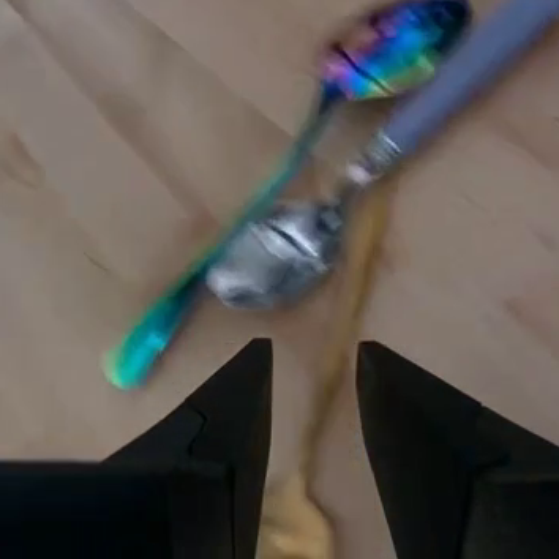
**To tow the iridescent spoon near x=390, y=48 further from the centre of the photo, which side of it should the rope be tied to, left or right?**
right

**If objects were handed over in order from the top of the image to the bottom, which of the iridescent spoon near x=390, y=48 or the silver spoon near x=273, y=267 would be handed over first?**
the iridescent spoon

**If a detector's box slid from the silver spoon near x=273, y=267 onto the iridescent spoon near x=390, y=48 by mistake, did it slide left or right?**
right

